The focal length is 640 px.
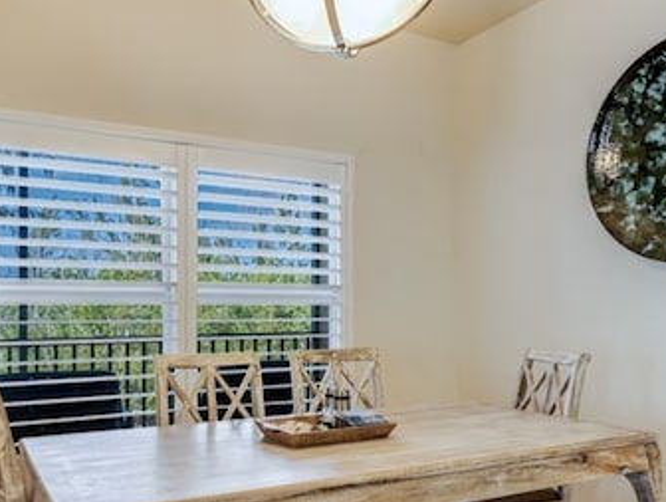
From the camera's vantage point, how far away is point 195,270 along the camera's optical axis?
3225 mm

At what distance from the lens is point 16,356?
278cm

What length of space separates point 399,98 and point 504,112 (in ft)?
2.03

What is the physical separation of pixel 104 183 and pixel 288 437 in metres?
1.72

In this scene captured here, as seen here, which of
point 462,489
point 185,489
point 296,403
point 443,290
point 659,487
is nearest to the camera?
point 185,489

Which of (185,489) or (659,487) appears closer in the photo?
(185,489)

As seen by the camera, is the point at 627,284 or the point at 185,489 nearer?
the point at 185,489

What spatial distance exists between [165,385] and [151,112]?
1.43 meters

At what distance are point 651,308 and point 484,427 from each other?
126 centimetres

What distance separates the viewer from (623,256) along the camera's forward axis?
10.3 feet

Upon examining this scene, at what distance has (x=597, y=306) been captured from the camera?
3244mm

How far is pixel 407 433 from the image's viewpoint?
2123 mm

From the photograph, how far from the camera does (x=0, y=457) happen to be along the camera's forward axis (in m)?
1.47

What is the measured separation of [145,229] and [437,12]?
2.05m

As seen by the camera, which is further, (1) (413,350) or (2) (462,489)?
(1) (413,350)

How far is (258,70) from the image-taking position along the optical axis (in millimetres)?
3547

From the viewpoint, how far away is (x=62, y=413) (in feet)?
9.28

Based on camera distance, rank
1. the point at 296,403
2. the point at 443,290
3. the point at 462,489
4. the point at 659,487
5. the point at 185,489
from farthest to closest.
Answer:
the point at 443,290, the point at 296,403, the point at 659,487, the point at 462,489, the point at 185,489

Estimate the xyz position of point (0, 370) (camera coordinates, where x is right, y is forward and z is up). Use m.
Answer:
(-1.47, 2.76, -0.53)

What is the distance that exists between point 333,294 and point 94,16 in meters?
1.83

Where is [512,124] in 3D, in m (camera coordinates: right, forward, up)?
(1.02, 3.84, 0.70)

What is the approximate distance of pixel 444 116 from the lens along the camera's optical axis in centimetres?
422

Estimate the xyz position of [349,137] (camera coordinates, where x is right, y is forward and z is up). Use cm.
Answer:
(9, 381, 63)
